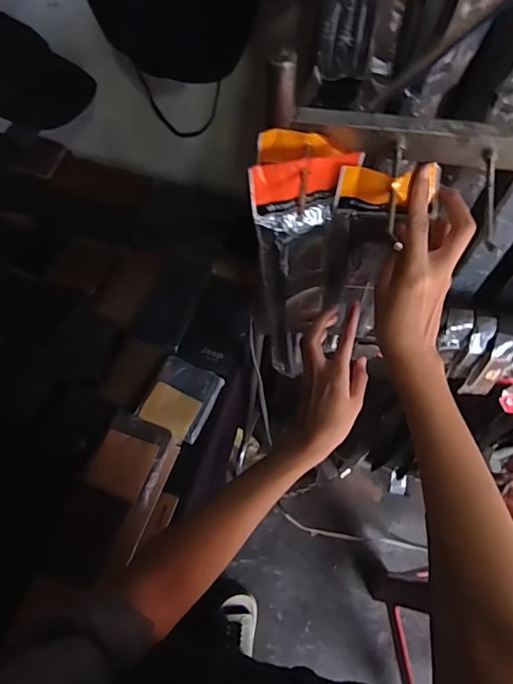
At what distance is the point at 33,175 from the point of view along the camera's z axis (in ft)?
3.158

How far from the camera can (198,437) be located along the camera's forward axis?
30.06 inches

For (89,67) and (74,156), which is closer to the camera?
(89,67)

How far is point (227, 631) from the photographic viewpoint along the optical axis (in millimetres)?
1147

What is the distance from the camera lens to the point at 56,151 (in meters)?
0.988

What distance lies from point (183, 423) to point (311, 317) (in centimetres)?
34.3

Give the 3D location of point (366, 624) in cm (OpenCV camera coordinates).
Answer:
(28.1, 72.2, 120.4)

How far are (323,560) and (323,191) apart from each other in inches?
45.26

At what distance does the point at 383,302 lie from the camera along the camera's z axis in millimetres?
390

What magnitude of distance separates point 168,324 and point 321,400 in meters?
0.424

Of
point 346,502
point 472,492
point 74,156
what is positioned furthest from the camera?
point 346,502

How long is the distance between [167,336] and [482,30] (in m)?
0.624

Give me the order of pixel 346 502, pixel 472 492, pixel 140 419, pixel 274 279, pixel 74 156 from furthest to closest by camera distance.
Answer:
pixel 346 502 → pixel 74 156 → pixel 140 419 → pixel 274 279 → pixel 472 492

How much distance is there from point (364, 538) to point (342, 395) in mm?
942

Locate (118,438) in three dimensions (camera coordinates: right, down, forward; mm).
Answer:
(-210, 148, 721)

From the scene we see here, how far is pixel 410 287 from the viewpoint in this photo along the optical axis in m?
0.367

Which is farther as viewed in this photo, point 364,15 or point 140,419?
point 140,419

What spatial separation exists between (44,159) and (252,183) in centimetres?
79.3

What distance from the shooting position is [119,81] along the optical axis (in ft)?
2.775

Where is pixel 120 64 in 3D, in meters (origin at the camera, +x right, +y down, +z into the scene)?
(-0.235, -0.479, 0.815)

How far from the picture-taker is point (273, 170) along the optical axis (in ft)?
1.174

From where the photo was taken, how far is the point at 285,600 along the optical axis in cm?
122.8

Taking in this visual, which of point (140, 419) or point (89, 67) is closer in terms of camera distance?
point (140, 419)
